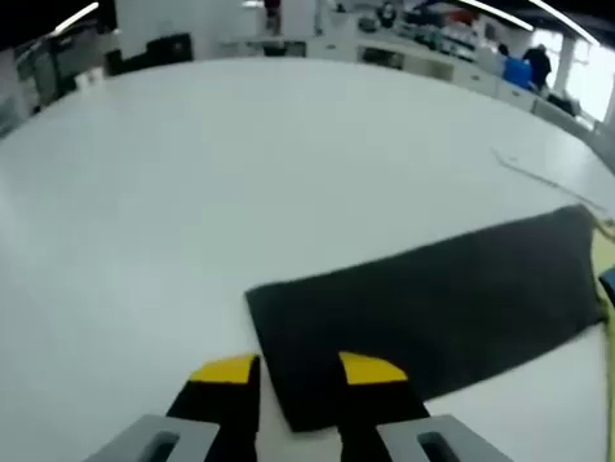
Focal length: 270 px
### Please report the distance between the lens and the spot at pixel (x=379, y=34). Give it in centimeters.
About 392.4 centimeters.

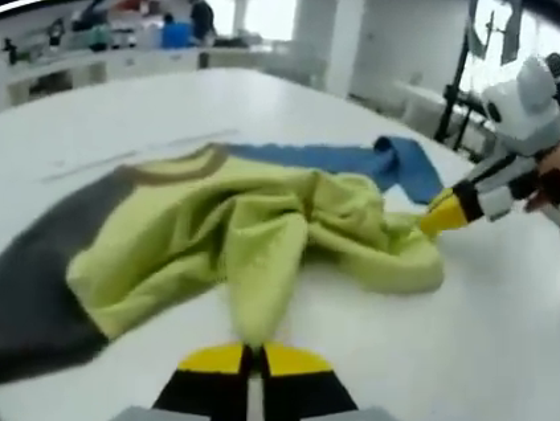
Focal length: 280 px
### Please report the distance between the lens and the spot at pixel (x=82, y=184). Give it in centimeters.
About 25.3 centimeters.

